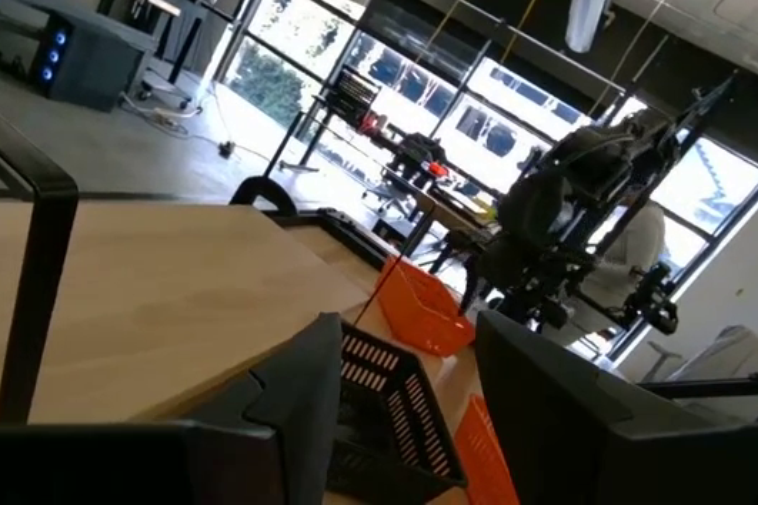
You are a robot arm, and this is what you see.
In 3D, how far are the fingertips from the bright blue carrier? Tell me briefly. I can't find the bright blue carrier in this picture.
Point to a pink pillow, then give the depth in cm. No pink pillow in view, so I can't say.
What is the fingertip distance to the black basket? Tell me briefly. The Euclidean distance from the gripper fingertips to the black basket is 35.3 centimeters.
